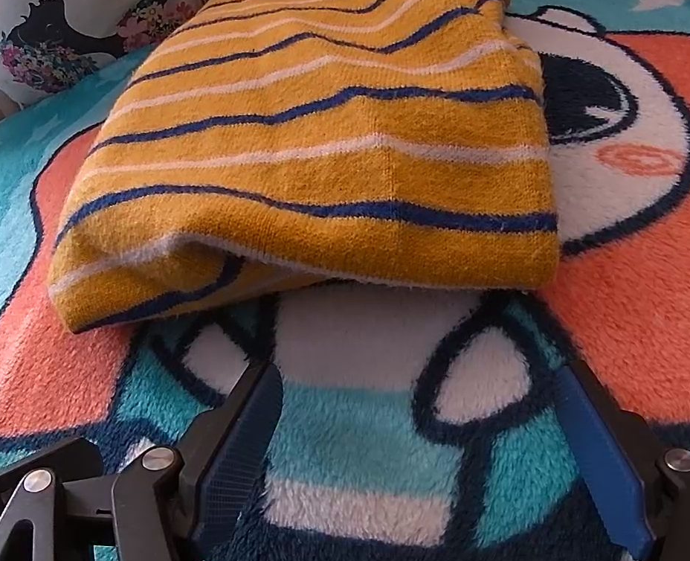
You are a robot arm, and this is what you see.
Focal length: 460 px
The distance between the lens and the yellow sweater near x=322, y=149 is 0.13 metres.
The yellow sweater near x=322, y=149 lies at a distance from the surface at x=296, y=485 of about 0.10 metres.
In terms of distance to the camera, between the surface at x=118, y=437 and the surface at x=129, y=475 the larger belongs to the surface at x=118, y=437.
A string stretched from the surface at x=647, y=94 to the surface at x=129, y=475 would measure 0.25 metres.
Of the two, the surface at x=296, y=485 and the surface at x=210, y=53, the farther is the surface at x=210, y=53.
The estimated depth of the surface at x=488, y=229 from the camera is 0.12 metres.
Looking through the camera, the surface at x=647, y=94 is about 0.18 metres away.
